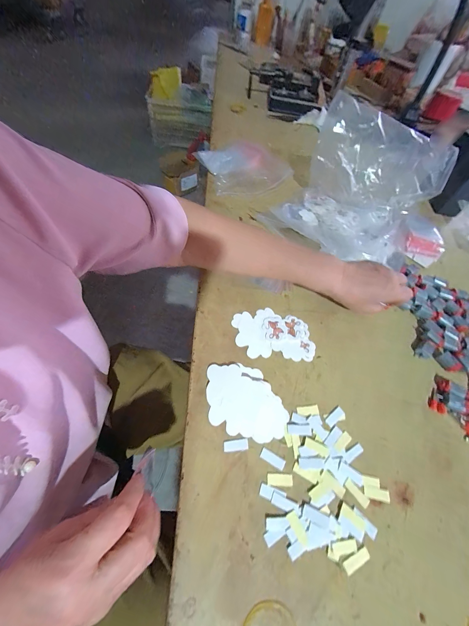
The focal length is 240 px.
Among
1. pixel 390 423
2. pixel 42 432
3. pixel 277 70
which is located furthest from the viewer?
pixel 277 70

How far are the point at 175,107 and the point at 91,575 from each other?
7.293ft

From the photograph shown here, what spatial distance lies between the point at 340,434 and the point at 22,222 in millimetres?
385

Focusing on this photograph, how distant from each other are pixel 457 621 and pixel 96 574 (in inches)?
12.64

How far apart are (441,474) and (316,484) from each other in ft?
0.501

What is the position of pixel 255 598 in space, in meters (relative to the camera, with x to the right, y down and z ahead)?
(0.019, 0.257, 0.212)

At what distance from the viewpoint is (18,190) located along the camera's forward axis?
0.578 ft

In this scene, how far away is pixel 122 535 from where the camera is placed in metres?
0.194

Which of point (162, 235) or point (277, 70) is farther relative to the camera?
point (277, 70)

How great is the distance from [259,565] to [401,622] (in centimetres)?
13.3

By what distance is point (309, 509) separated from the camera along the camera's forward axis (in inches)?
9.73

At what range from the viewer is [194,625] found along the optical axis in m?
0.201

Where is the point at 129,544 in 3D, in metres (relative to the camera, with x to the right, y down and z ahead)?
(-0.084, 0.185, 0.189)

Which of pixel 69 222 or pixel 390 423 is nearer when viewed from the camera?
pixel 69 222

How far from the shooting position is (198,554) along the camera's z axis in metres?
0.223

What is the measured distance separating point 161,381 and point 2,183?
0.322 meters

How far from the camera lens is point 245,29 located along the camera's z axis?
106.8 cm

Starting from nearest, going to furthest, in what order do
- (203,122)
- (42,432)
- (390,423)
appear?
(42,432) < (390,423) < (203,122)

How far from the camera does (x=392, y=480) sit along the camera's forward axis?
27.0 centimetres

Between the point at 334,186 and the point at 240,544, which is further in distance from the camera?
the point at 334,186

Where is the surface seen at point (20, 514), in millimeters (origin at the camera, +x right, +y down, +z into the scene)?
(-213, 201, 235)

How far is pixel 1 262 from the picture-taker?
18.9 cm

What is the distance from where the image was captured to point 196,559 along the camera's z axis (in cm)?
22.1
